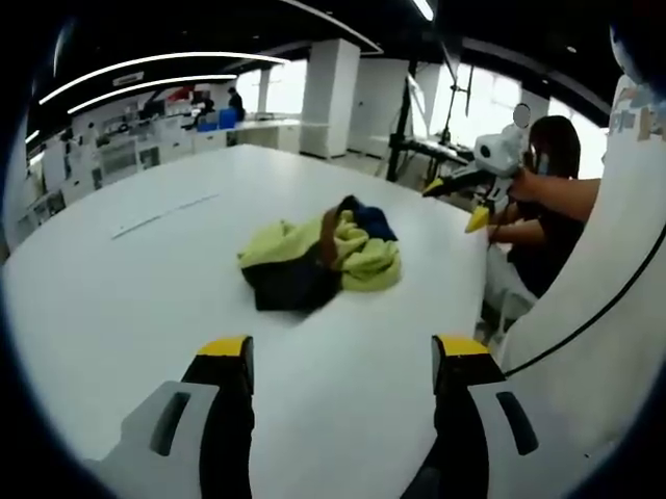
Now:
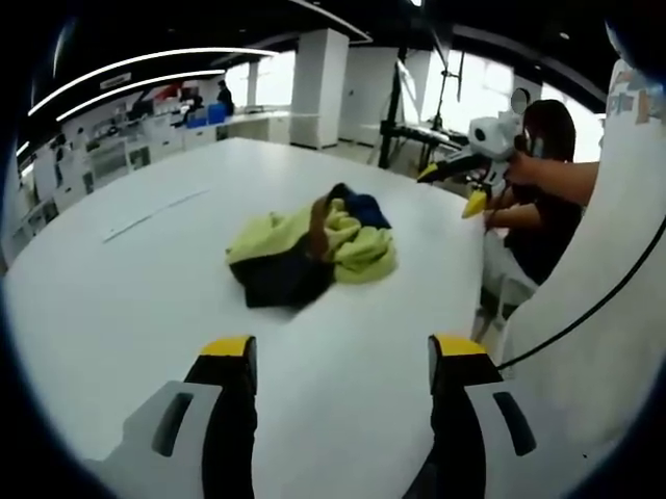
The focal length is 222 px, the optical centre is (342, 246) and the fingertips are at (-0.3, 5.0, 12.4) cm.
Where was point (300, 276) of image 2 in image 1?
[309, 282]
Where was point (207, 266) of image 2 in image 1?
[217, 269]
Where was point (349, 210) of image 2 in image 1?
[357, 221]
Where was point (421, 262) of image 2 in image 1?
[426, 274]
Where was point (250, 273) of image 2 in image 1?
[262, 278]
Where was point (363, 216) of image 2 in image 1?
[371, 228]
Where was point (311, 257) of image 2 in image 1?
[322, 265]
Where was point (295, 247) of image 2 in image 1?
[305, 255]
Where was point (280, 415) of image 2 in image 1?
[284, 415]
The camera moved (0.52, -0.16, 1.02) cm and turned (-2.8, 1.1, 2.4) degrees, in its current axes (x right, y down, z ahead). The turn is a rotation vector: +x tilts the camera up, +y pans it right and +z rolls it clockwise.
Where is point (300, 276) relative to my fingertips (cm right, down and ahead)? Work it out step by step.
Match in image 1: (309, 282)
Lens distortion: small
With the camera's turn undone = (309, 282) rotated by (2.8, -1.1, -2.4) degrees = (306, 272)
Parallax in x = 306 - 300 = 6 px, too small to triangulate
Estimated depth ~ 22.6 cm
Right of the camera = (x - centre x) * depth / focal length = (300 - 342) * 22.6 / 222 = -4.3 cm
Down from the camera = (y - centre y) * depth / focal length = (276 - 246) * 22.6 / 222 = 3.1 cm
From the fingertips = (right, down, depth) - fingertips = (-4.3, 3.1, 22.6) - (-0.3, 5.0, 12.4) = (-4.0, -1.9, 10.2) cm
Between the fingers? no
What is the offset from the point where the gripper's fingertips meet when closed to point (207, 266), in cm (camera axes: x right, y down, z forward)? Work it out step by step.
Match in image 1: (217, 269)
Lens distortion: too large to triangulate
Estimated depth ~ 24.9 cm
Right of the camera ~ -17.4 cm
Down from the camera ~ 2.6 cm
From the fingertips = (right, down, depth) - fingertips = (-17.4, 2.6, 24.9) - (-0.3, 5.0, 12.4) = (-17.1, -2.4, 12.5) cm
Between the fingers? no
